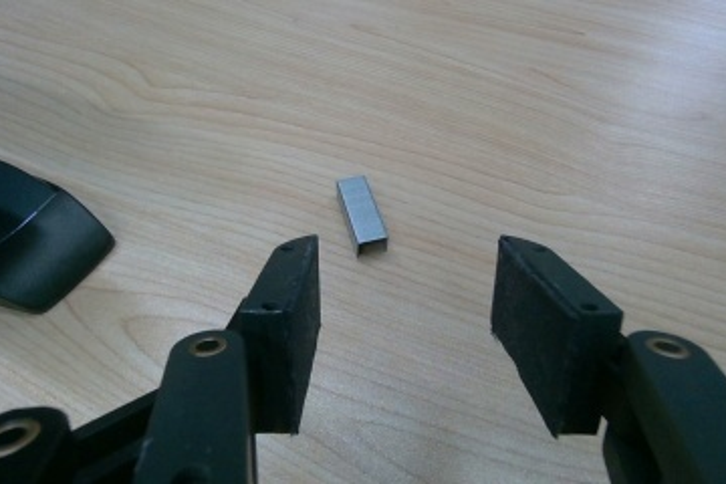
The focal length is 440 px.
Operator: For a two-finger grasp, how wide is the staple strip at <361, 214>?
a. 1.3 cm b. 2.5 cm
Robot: a
